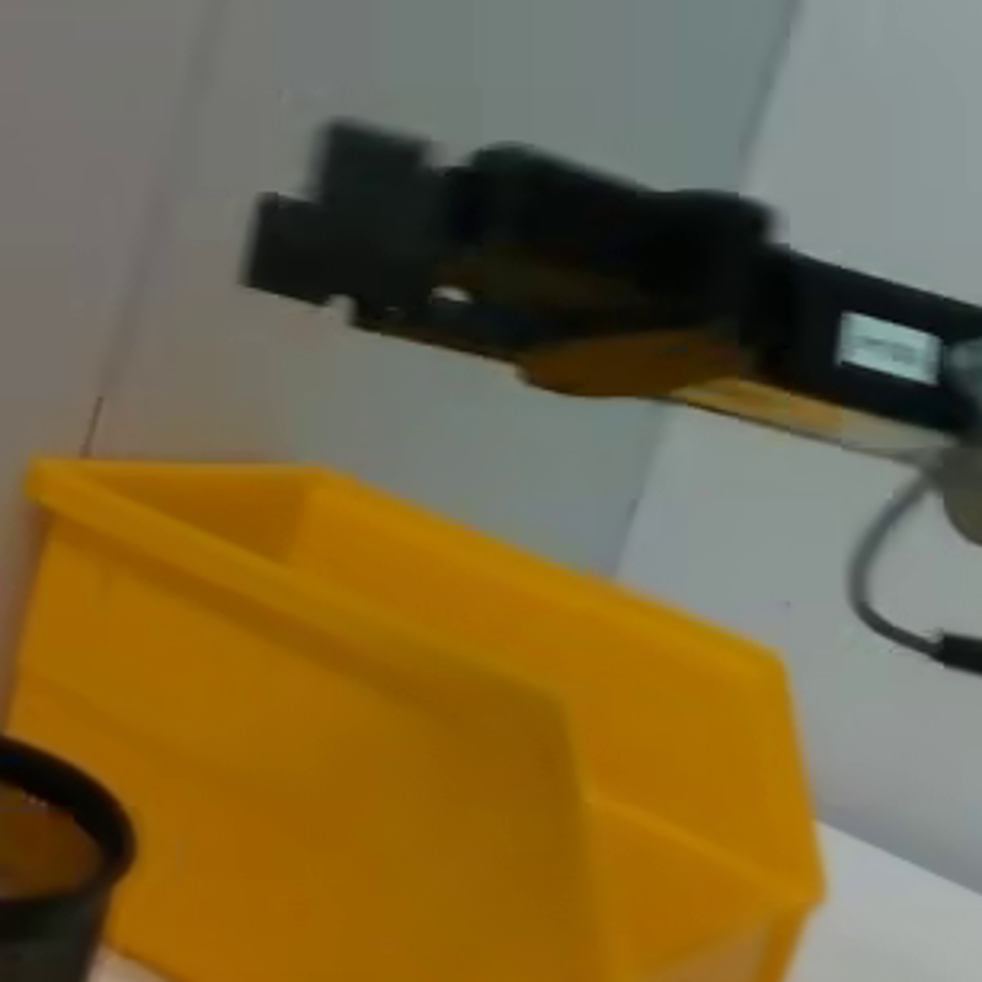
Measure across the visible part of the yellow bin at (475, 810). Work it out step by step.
Physical size: about 23.3 cm
Edge pixels: (25, 655), (787, 962)
Size in the image = sqrt((787 - 25)^2 + (962 - 655)^2) = 822 px
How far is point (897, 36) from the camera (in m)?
0.896
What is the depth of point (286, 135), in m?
0.610
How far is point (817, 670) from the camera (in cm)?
89.7
